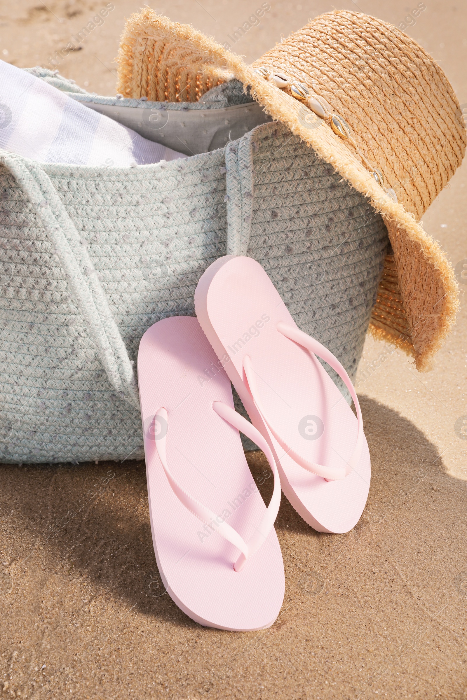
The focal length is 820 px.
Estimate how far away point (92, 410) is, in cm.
68.8
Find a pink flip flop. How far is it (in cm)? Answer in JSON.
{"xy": [205, 484], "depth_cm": 62.5}
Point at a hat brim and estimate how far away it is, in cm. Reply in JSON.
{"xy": [414, 251], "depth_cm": 67.4}
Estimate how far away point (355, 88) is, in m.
0.687
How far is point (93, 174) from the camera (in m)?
0.616
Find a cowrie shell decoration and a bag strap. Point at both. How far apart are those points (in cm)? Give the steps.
Cowrie shell decoration: at (320, 113), depth ≈ 66.2 cm
Bag strap: at (239, 192), depth ≈ 64.2 cm
Difference across the image ≈ 9.4 cm
Depth difference = 66.2 - 64.2 = 2.0 cm
Total distance = √(difference across the image² + depth difference²) = √(9.4² + 2.0²) = 9.6 cm
